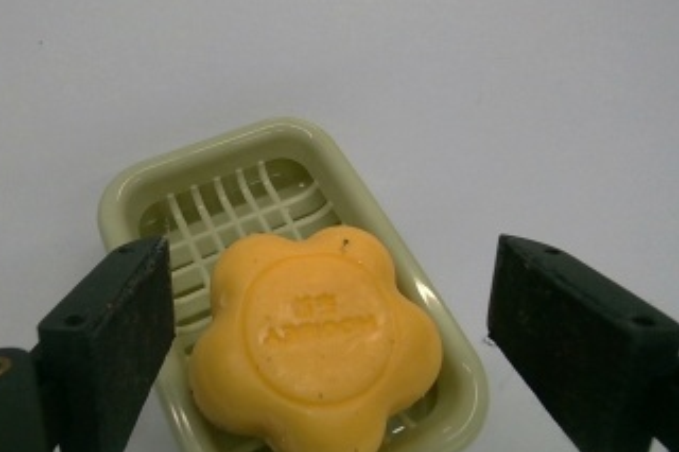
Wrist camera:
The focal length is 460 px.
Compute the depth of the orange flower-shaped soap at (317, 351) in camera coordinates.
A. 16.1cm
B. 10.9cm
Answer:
B
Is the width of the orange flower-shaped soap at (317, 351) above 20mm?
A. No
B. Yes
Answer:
B
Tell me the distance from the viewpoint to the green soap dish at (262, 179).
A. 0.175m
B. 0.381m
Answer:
A
